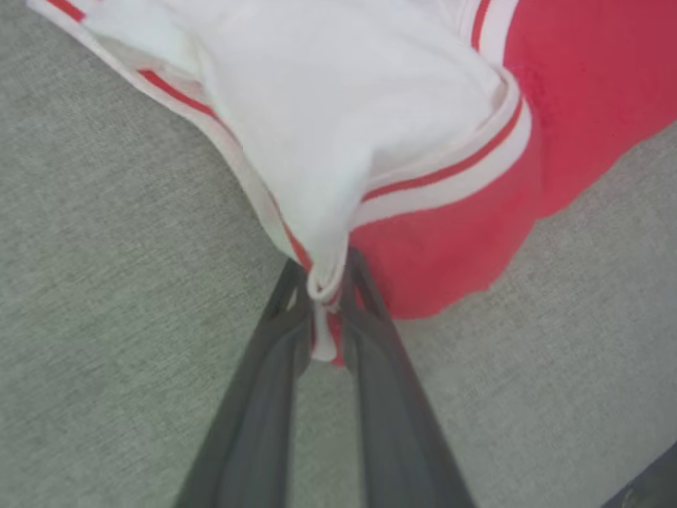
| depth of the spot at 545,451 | 6 in. |
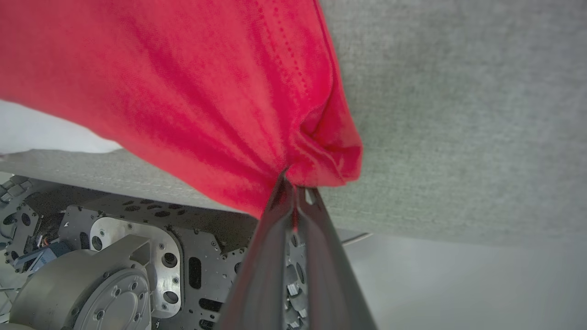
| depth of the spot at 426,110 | 3 in. |
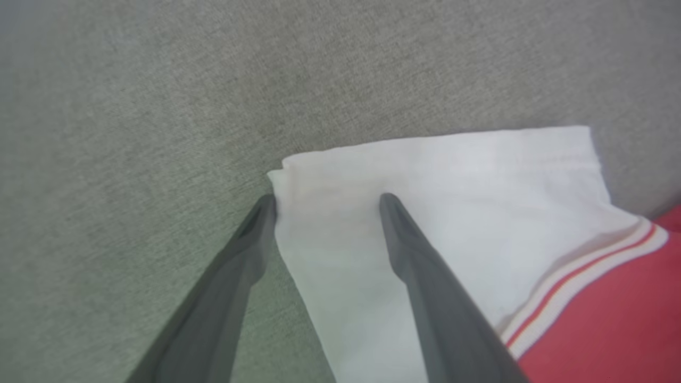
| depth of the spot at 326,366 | 4 in. |
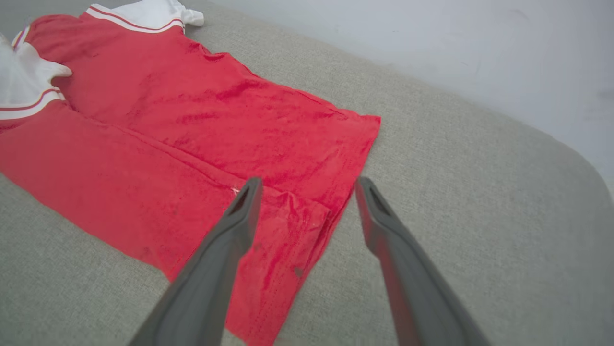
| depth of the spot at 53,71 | 9 in. |
